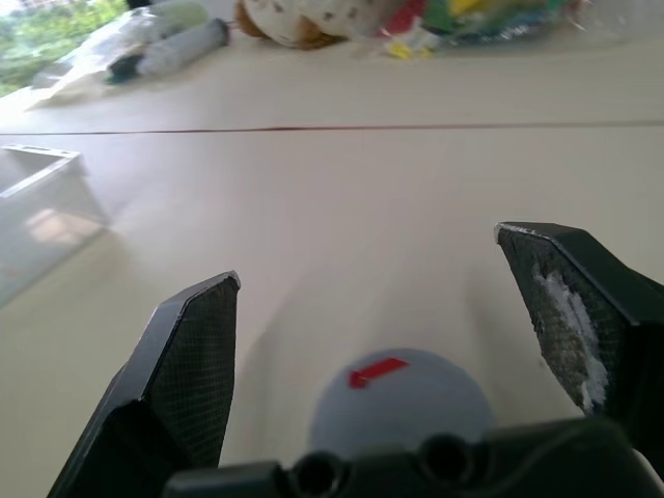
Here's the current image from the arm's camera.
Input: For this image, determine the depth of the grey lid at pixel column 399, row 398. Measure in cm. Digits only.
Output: 8.3
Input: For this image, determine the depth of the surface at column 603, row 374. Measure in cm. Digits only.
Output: 6.2
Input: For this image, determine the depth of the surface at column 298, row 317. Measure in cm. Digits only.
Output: 12.7
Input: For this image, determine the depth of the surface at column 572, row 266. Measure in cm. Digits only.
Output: 6.9
